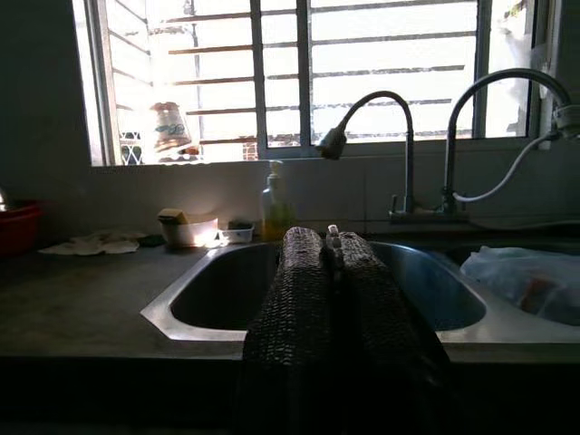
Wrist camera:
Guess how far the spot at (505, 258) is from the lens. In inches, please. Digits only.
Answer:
21.6
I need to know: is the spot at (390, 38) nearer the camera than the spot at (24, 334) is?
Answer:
no
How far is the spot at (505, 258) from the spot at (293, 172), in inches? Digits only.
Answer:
20.2
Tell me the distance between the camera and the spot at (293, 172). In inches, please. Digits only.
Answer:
36.2
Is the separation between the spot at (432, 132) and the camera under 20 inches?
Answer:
no
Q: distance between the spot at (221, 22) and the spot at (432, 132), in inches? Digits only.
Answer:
25.2
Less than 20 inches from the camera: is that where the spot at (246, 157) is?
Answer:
no
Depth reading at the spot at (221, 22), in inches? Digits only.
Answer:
39.1
